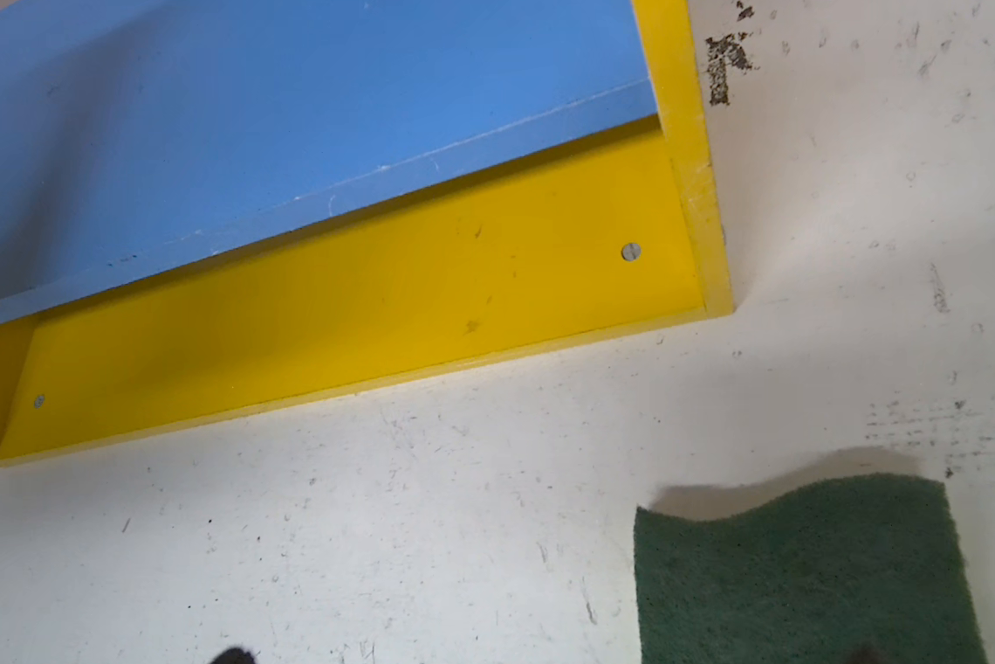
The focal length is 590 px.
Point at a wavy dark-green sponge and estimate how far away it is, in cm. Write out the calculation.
Pixel: (794, 596)
Endpoints: (636, 601), (966, 580)
Apparent span = √((966 - 636)² + (601 - 580)²) = 331 px
Real span ≈ 10.9 cm
Distance = focal length · real span / apparent span = 590 · 10.9 / 331 = 19.4 cm
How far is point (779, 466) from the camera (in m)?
0.24
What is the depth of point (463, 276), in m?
0.32
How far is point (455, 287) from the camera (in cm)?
31.9
